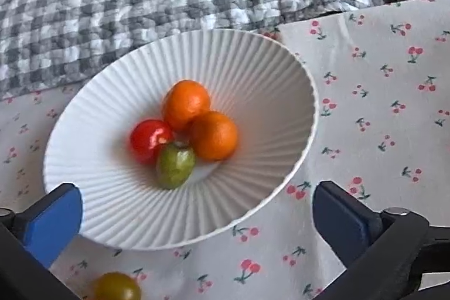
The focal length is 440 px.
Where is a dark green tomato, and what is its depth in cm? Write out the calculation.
Location: (176, 159)
Endpoints: (170, 188), (180, 144)
Apparent size = sqrt((180 - 170)**2 + (188 - 144)**2) = 45 px
Physical size ~ 3.4 cm
Distance = focal length * physical size / apparent size = 440 * 3.4 / 45 = 33.2 cm
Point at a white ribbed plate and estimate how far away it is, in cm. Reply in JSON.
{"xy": [254, 79], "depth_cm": 35.1}
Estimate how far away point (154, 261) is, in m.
0.288
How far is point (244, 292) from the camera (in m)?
0.249
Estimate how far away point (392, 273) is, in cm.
6.6
